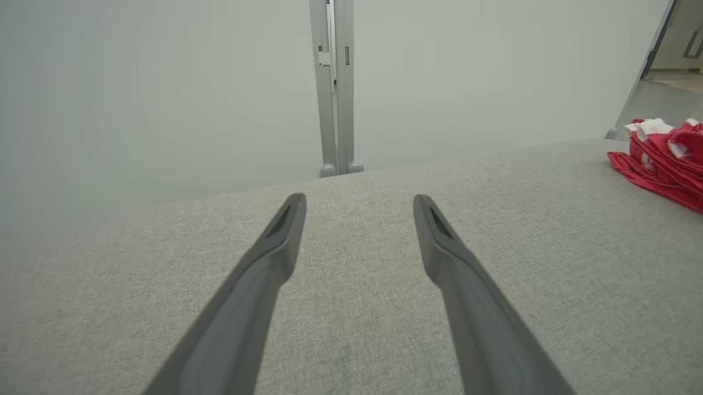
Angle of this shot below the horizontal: 32°
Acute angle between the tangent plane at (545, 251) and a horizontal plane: 0°
